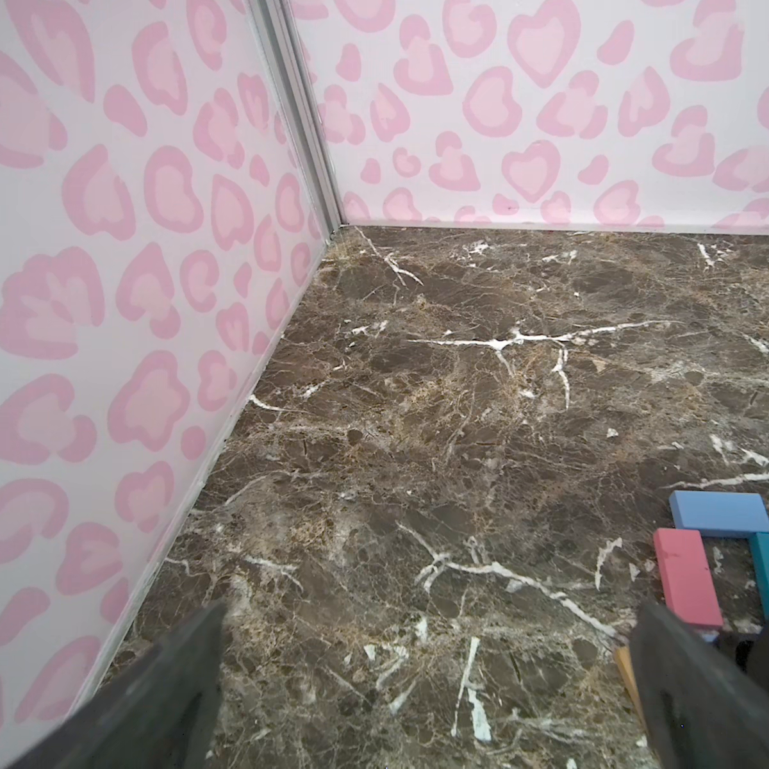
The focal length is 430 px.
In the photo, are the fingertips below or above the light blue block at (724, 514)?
Below
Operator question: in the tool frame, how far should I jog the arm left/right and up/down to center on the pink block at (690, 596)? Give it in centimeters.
Right by 18.0 centimeters, down by 16.5 centimeters
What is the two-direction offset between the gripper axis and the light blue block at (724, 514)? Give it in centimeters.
Right by 22.2 centimeters, down by 13.8 centimeters
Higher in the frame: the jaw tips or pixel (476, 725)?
The jaw tips
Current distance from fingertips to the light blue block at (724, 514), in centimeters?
Roughly 31.8 centimeters
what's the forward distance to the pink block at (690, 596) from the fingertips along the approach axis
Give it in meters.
Roughly 0.136 meters
